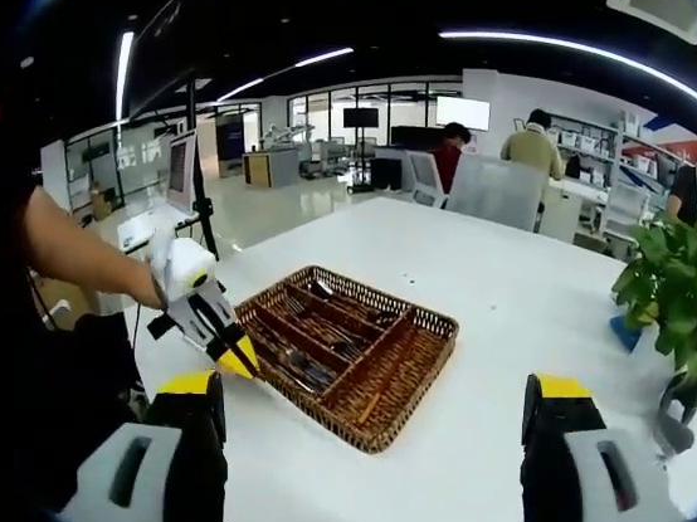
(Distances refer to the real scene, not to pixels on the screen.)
What is the direct line distance between pixel <449, 40> and pixel <228, 393>? Roughly is fine. Don't use digits.
Answer: Five hundred twenty centimetres.
Tell me if the basket at <350, 350> is farther away than pixel <564, 188>. Reply YES or NO. Don't guess: give "NOT_FOUND" if it isn't shown.
Answer: NO.
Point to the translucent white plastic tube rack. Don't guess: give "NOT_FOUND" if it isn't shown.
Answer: NOT_FOUND
Guess how far pixel <225, 243> is from the lens. Roughly is fine. Don't use digits.
Answer: Three hundred three centimetres.
